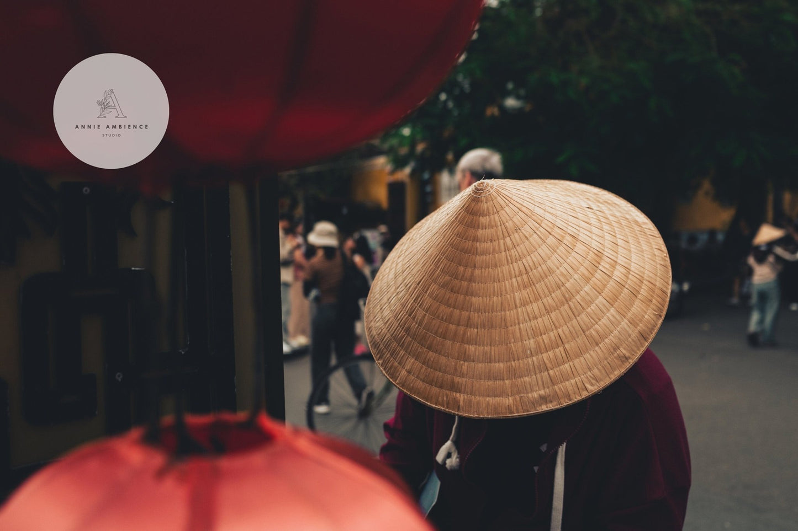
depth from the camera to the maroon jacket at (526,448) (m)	1.3
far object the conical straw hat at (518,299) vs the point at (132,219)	point at (132,219)
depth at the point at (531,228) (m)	1.2
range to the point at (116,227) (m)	1.4
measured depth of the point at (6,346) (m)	1.3
